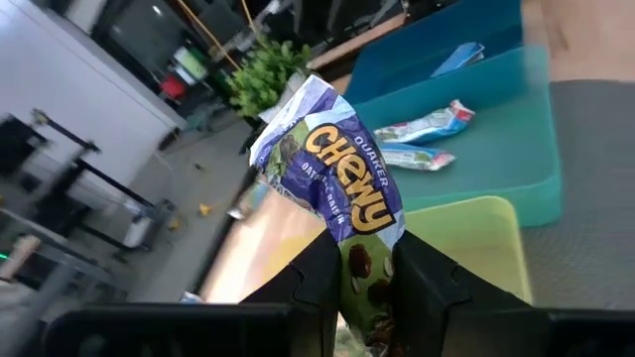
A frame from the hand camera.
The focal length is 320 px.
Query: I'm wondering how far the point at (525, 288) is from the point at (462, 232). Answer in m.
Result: The Euclidean distance from the point at (462, 232) to the point at (525, 288) measures 0.093 m.
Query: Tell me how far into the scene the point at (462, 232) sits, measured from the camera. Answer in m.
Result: Relative to the camera, the point at (462, 232) sits at a depth of 0.294 m.
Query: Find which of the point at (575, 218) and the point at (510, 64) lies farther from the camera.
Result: Comparing the point at (575, 218) with the point at (510, 64), the object at greater depth is the point at (510, 64).
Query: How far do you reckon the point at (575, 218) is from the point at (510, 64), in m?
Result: Measured point to point, the point at (575, 218) and the point at (510, 64) are 0.182 m apart.
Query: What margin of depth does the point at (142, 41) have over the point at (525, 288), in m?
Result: The offset in depth of the point at (142, 41) relative to the point at (525, 288) is 3.667 m.
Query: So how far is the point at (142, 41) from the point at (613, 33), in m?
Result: Straight-line distance, the point at (142, 41) to the point at (613, 33): 4.575 m.
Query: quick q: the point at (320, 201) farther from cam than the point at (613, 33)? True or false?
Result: false
